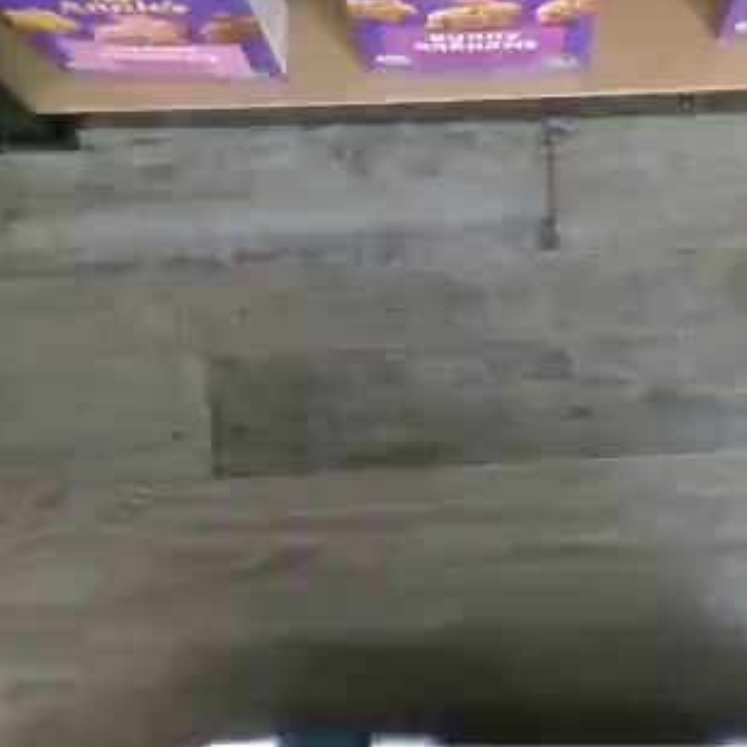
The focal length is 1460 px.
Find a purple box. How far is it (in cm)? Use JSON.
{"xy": [432, 3], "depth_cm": 80.0}
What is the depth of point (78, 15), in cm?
79.4
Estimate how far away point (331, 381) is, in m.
0.992
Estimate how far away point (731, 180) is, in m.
0.987
